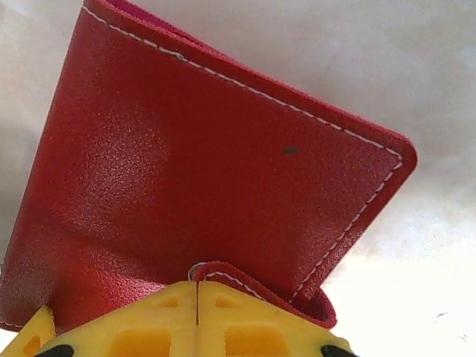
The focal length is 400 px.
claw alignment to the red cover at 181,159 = 0 centimetres left, 3 centimetres up
